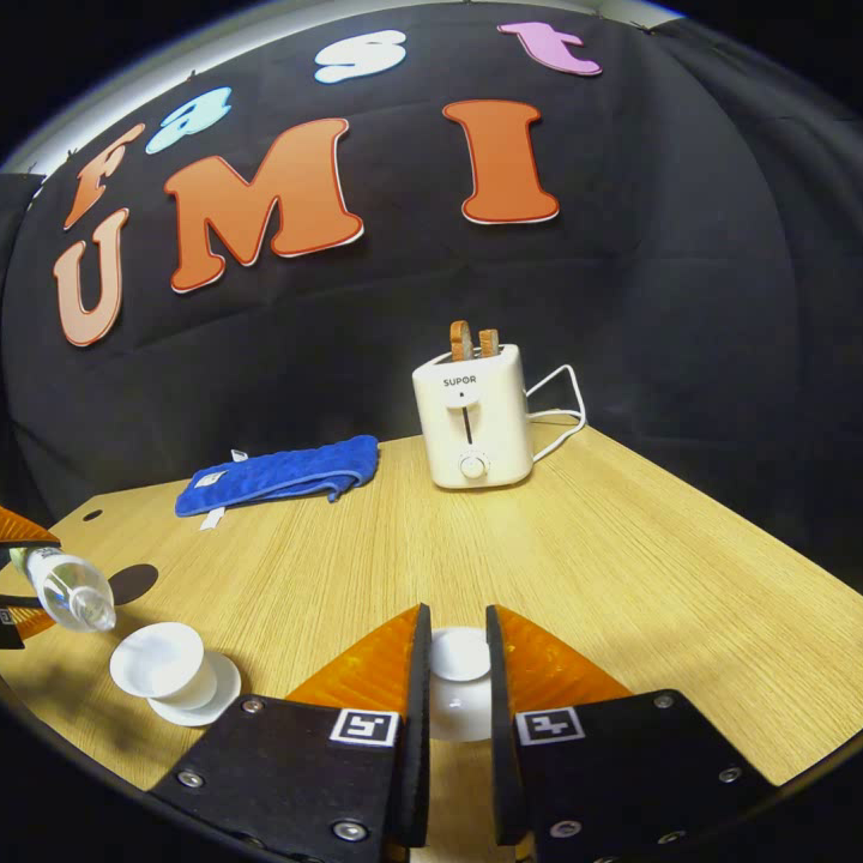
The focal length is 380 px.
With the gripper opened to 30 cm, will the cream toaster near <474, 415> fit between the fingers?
Yes

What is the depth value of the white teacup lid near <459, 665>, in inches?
Approximately 4.4 in

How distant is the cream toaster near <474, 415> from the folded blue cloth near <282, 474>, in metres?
Approximately 0.318 m

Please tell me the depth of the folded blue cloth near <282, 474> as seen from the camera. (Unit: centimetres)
Approximately 53.9 cm

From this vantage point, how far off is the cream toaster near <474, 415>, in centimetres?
Approximately 41.3 cm

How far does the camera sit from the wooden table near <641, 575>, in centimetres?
Approximately 24.1 cm

